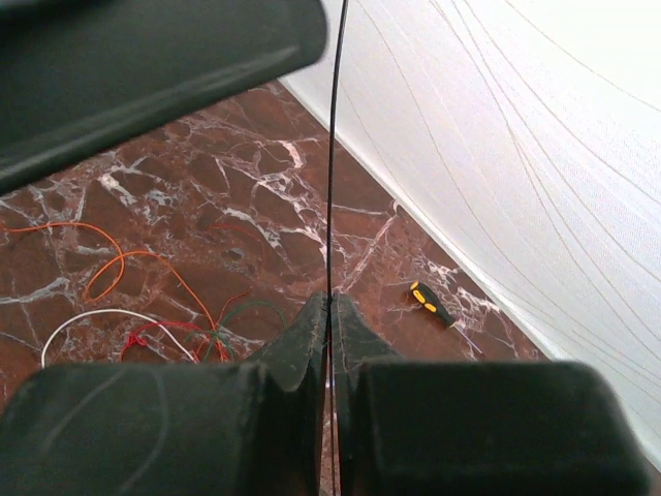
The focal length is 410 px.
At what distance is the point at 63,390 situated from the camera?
3.2 centimetres

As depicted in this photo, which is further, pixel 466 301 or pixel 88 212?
pixel 466 301

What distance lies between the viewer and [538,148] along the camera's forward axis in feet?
1.91

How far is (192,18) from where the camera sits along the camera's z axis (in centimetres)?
9.9

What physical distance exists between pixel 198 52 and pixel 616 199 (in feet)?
2.03

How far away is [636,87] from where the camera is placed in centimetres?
49.0

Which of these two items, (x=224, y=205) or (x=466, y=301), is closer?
(x=224, y=205)

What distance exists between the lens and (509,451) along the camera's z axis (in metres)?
0.03

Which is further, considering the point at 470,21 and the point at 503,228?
the point at 503,228

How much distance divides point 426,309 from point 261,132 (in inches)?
15.08

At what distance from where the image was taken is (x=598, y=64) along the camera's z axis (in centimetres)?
50.2

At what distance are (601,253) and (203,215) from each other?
56.7 cm

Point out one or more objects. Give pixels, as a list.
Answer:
- wires [132, 313]
- zip tie [331, 155]

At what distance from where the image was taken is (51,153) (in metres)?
0.09

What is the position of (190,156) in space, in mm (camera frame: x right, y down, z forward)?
(-197, -131, 559)

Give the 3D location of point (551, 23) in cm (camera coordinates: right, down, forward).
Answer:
(28.0, -29.3, 51.4)

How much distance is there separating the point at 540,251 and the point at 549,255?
0.049 feet

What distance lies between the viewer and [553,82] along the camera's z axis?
0.54m
